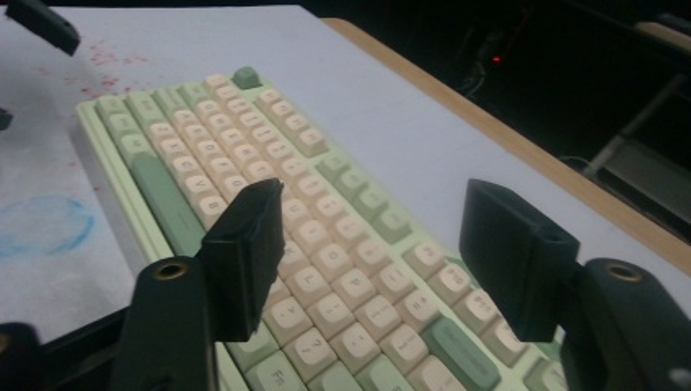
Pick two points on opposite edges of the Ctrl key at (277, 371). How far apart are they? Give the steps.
Physical size ≈ 1.9 cm
Edge pixels: (248, 371), (295, 371)
Size in the image = 295 − 248 = 47 px
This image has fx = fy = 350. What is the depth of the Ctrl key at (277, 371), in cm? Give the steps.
Depth = focal length × physical size / size in the image = 350 × 1.9 / 47 = 14.1 cm
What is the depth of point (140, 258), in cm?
19.4
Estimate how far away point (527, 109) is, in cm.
159.1
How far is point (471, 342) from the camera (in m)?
0.166
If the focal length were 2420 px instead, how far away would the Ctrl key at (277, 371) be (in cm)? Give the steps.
Depth = focal length × physical size / size in the image = 2420 × 1.9 / 47 = 97.8 cm
